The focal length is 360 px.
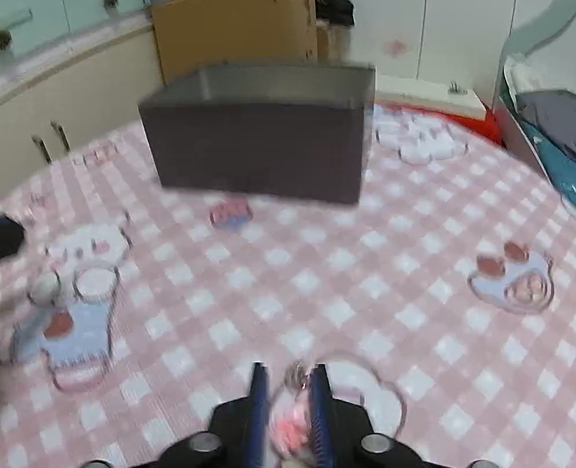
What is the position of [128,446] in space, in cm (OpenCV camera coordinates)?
(-6.5, 8.3, 11.5)

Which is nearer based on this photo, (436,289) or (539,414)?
(539,414)

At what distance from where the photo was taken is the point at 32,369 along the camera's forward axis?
5.60 inches

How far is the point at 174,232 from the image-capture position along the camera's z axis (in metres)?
0.214

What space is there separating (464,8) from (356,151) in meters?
1.572

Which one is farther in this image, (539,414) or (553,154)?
(553,154)

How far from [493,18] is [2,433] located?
183.0 centimetres

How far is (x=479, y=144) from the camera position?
278 mm

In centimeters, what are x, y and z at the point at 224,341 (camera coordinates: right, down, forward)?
(-2.8, 4.7, 15.3)

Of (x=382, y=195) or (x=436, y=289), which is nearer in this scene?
(x=436, y=289)

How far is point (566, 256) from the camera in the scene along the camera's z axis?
181 millimetres

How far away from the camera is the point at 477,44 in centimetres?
128.9

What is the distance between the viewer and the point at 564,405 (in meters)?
0.112

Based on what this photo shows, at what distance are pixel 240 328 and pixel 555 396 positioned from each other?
0.152 metres

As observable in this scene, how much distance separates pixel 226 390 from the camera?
0.135 metres

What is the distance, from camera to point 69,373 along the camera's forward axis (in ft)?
0.462

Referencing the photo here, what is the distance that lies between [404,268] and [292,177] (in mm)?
86
